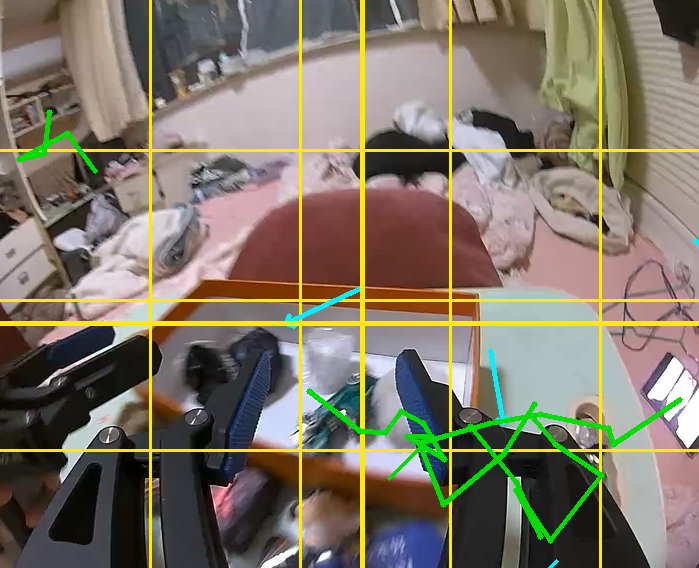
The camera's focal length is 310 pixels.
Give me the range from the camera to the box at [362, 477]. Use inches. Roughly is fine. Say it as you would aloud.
Four inches.

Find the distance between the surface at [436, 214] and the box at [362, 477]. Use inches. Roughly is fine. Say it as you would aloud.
Twelve inches.

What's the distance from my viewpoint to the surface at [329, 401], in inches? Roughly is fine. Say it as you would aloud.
Seven inches.

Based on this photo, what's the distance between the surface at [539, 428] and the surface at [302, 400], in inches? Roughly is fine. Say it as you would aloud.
Seven inches.

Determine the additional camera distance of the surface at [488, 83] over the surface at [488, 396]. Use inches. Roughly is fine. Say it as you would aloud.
Thirty inches.

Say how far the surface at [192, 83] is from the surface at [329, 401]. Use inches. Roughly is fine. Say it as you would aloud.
Seventy-four inches.

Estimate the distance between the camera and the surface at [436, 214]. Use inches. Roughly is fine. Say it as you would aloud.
Fourteen inches.

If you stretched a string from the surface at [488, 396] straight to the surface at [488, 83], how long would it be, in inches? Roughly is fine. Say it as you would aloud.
Fifty inches.

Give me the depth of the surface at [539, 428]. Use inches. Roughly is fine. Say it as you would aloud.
Six inches.

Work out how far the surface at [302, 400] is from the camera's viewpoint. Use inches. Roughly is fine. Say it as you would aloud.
Nine inches.

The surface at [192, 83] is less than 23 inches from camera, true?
Nope.

